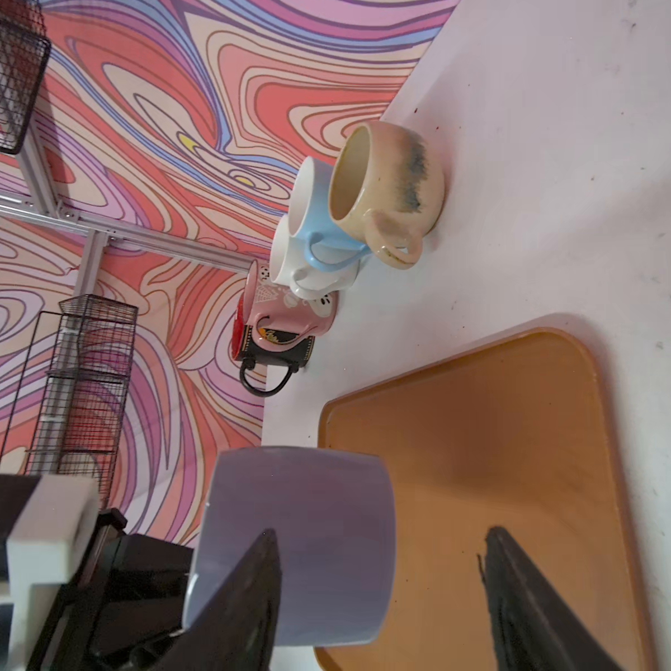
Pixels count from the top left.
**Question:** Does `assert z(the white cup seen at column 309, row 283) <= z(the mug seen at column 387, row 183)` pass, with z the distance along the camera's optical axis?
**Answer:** no

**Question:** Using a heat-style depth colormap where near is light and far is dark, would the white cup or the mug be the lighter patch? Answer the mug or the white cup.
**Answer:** the mug

